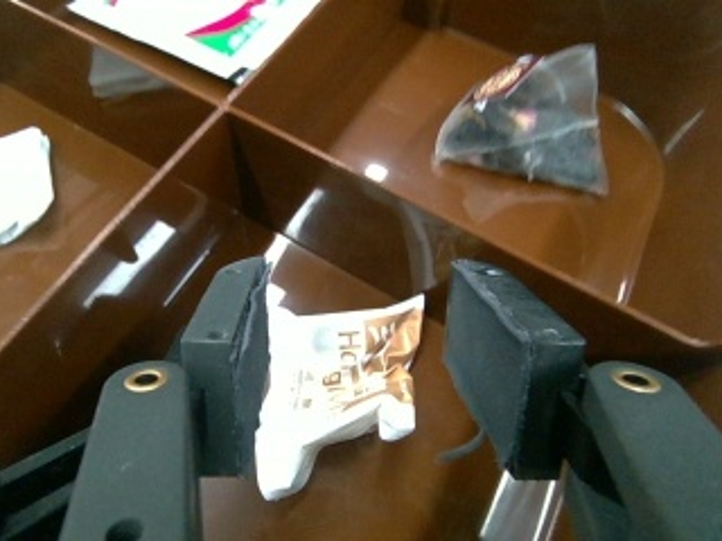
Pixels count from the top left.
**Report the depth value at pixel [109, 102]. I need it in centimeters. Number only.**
14.6

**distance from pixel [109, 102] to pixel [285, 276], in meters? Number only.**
0.077

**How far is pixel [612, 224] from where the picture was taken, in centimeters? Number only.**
17.7

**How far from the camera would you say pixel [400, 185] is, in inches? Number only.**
6.8

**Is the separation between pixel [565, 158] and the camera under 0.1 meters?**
No

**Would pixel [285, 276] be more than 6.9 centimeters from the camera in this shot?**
Yes

